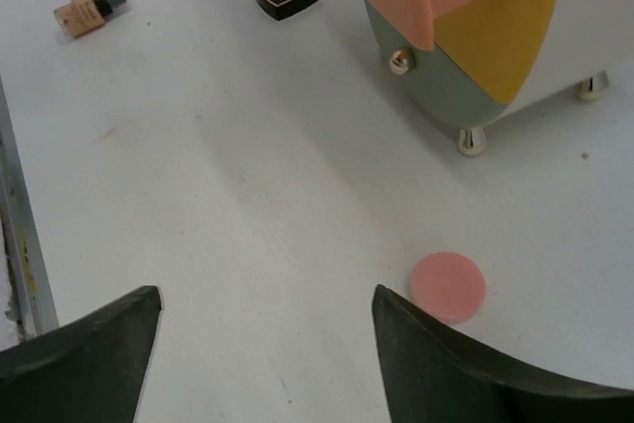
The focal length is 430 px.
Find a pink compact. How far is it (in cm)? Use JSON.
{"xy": [448, 286], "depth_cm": 32.4}
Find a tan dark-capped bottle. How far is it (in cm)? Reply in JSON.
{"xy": [92, 9], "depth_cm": 55.6}
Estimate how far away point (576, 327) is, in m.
0.311
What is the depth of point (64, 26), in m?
0.555
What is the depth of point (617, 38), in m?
0.286
